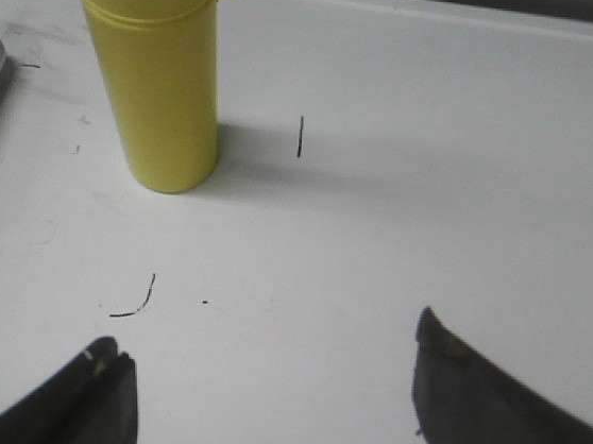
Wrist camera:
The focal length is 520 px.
how far sideways is the bottle from the tool tip
Answer in a sentence. I need to move sideways to line up with the bottle, and the move is 5.3 centimeters left.
For the gripper to line up with the bottle, what vertical move in the gripper's own frame is needed? Answer in a sentence. The vertical component of the bottle's offset from the gripper axis, in the wrist image, is 7.0 centimeters up.
How far past the fingertips, in the pointing direction, is the bottle? Answer in a sentence. Along where the gripper points, the separation between its tips and the bottle is 15.2 centimeters.
